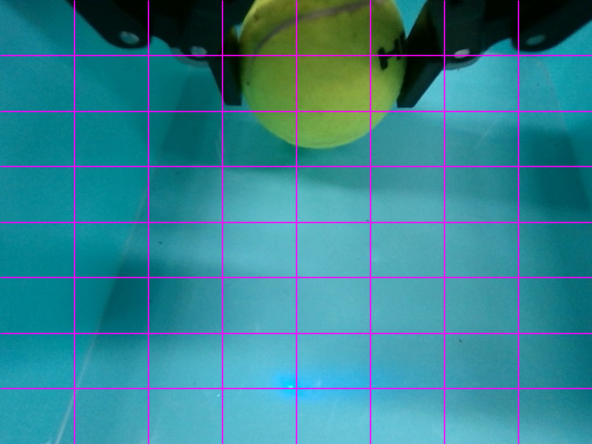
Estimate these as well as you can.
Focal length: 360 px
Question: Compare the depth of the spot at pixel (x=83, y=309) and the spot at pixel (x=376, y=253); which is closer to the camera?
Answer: The spot at pixel (x=83, y=309)

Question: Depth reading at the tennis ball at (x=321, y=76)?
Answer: 116 mm

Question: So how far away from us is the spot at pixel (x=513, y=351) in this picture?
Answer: 144 mm

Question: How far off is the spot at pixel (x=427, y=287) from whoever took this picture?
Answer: 155 mm

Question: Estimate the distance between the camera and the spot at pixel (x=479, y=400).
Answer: 135 mm

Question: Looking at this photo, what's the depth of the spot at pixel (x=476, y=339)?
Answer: 146 mm

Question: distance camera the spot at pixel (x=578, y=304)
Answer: 154 mm

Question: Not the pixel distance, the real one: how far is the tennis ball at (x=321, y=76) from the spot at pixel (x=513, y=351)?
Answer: 131 mm

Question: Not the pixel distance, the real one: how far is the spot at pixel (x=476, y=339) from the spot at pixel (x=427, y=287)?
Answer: 28 mm

